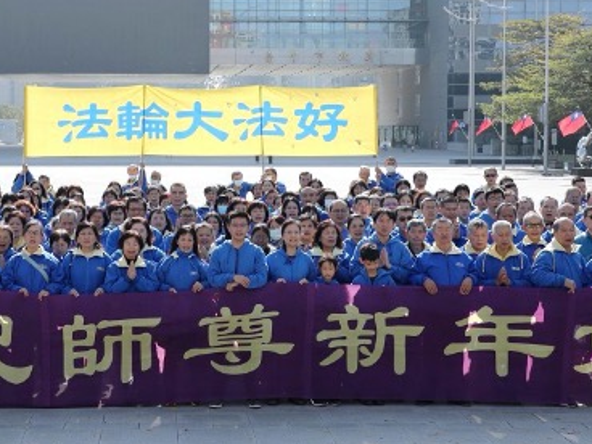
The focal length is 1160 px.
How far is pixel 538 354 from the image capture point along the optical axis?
401 inches

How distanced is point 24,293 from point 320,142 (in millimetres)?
7102

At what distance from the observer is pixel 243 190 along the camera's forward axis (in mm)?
17925

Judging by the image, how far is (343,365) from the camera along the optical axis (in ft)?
33.3

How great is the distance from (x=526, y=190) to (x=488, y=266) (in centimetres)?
3141

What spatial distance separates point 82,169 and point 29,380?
149 ft

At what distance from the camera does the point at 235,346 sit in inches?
396

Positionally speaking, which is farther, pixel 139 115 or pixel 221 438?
pixel 139 115

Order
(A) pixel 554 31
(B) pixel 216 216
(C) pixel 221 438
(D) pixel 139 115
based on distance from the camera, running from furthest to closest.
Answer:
(A) pixel 554 31 > (D) pixel 139 115 > (B) pixel 216 216 > (C) pixel 221 438

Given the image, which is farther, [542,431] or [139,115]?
[139,115]

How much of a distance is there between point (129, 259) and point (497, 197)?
6252 mm

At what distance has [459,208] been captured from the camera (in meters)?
14.8

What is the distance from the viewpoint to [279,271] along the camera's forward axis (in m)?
10.3

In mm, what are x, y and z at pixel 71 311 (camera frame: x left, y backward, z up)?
(1893, -9776, -754)

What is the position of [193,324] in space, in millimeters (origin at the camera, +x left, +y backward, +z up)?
(873, -9954, -868)

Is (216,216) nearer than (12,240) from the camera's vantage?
No

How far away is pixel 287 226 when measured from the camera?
33.3ft

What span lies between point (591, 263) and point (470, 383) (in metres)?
1.50

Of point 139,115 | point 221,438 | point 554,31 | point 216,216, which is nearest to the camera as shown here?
point 221,438

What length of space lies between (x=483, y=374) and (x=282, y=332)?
176 cm

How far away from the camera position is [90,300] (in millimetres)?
9812

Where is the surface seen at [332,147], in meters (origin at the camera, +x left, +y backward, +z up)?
(-0.50, -16.14, 1.04)

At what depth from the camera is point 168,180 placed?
4595 cm
